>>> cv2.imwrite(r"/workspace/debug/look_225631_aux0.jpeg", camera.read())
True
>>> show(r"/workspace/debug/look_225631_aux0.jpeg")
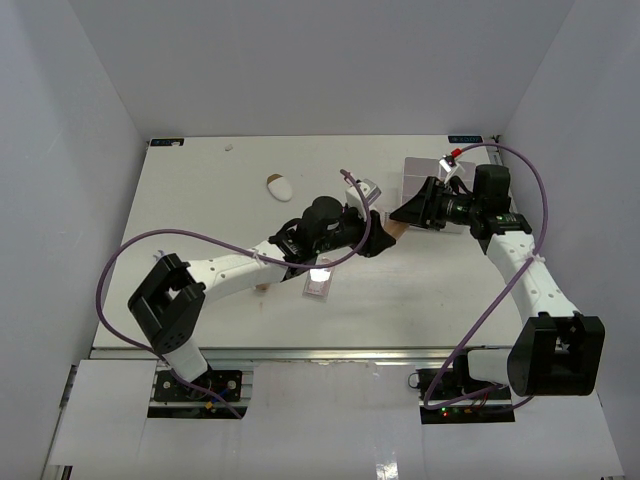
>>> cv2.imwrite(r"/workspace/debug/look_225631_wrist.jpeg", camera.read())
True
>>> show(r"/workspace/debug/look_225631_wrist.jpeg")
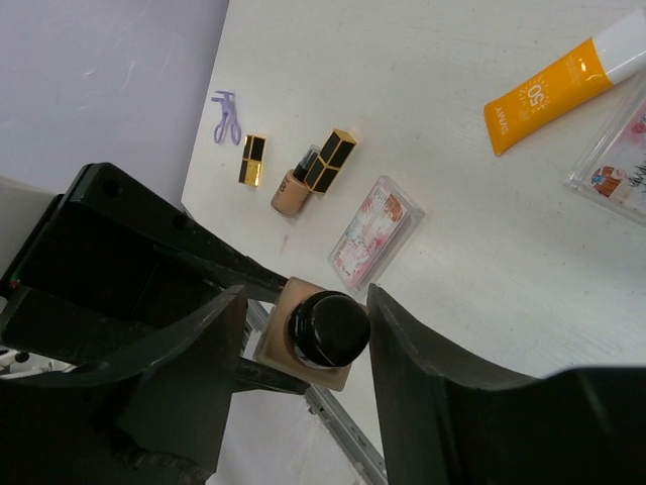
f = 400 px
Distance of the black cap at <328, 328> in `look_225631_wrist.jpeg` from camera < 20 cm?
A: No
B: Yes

B: Yes

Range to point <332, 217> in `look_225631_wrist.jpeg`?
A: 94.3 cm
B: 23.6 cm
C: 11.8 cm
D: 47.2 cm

D: 47.2 cm

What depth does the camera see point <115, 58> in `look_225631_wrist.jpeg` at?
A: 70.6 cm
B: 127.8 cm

A: 70.6 cm

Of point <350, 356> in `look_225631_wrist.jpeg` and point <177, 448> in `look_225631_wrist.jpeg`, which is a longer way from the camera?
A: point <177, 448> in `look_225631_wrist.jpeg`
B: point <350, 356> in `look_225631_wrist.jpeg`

B: point <350, 356> in `look_225631_wrist.jpeg`

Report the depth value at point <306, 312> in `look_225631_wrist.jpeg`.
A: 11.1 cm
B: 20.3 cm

A: 11.1 cm

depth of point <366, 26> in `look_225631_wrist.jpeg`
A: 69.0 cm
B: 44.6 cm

B: 44.6 cm

